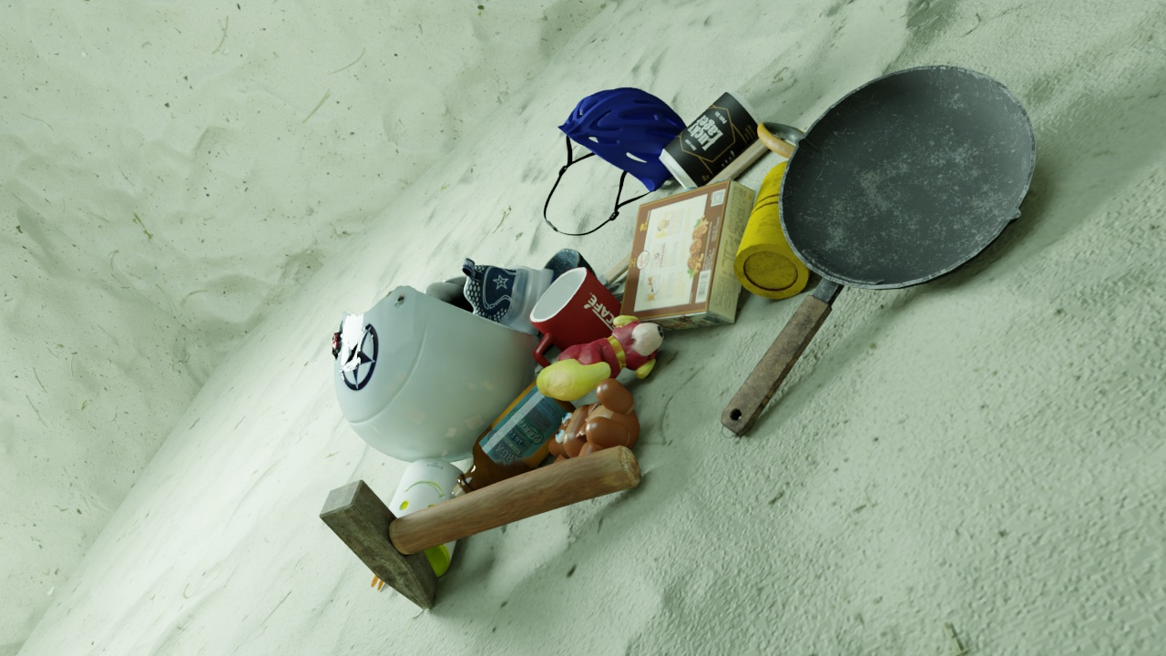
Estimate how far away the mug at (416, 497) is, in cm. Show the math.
Edge pixels: (444, 461), (437, 576)
Real size ≈ 12.6 cm
Size in pixels = sqrt((444 - 437)^2 + (576 - 461)^2) = 115 px
Focal length ≈ 840 px
Distance from the camera = focal length * real size / size in pixels = 840 * 12.6 / 115 = 92.0 cm
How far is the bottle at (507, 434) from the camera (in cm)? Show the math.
Edge pixels: (551, 398), (458, 495)
Real size ≈ 14.5 cm
Size in pixels = sqrt((551 - 458)^2 + (495 - 398)^2) = 134 px
Distance from the camera = focal length * real size / size in pixels = 840 * 14.5 / 134 = 90.9 cm
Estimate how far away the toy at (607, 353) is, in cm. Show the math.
Edge pixels: (545, 396), (659, 326)
Real size ≈ 13.8 cm
Size in pixels = sqrt((659 - 545)^2 + (396 - 326)^2) = 134 px
Distance from the camera = focal length * real size / size in pixels = 840 * 13.8 / 134 = 86.5 cm
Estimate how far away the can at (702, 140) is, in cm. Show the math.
Edge pixels: (673, 177), (751, 108)
Real size ≈ 13.7 cm
Size in pixels = sqrt((751 - 673)^2 + (177 - 108)^2) = 104 px
Distance from the camera = focal length * real size / size in pixels = 840 * 13.7 / 104 = 110.7 cm
